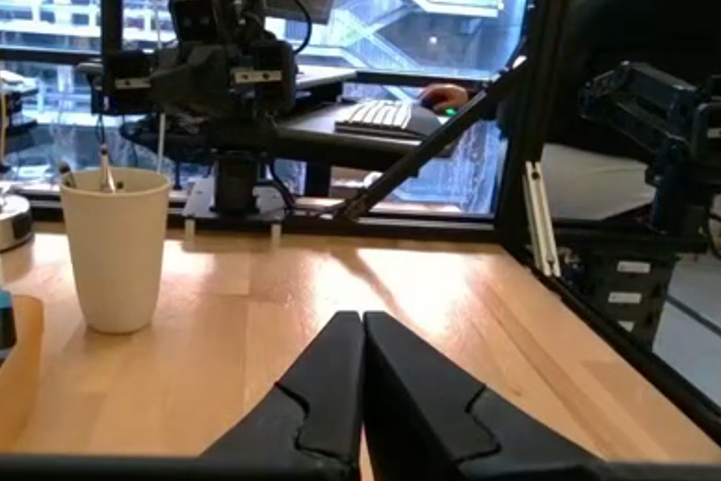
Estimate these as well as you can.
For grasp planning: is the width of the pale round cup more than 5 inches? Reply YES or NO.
NO

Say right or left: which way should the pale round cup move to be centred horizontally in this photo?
right

